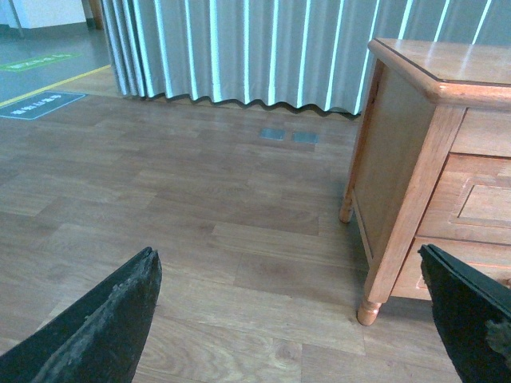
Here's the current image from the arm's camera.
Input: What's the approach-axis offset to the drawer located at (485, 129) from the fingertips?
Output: about 31.8 cm
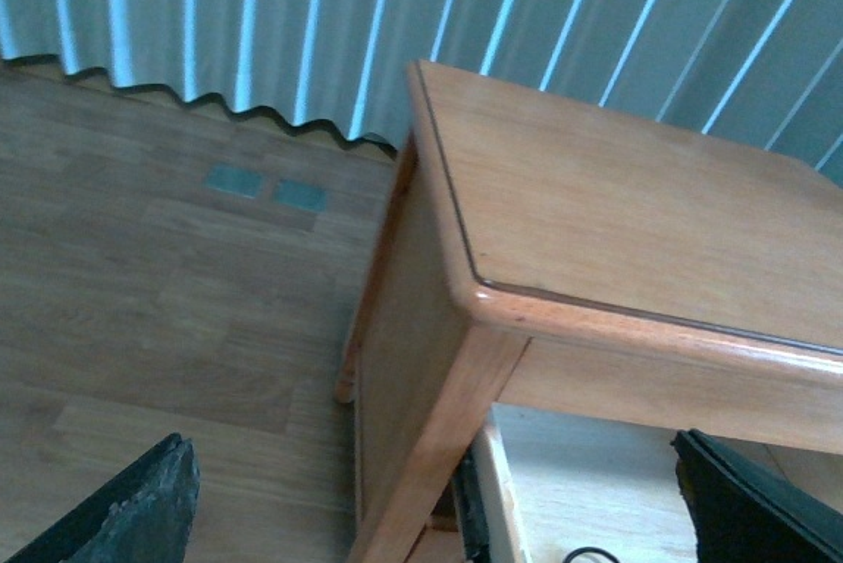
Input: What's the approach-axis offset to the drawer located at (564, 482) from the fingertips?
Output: about 28.9 cm
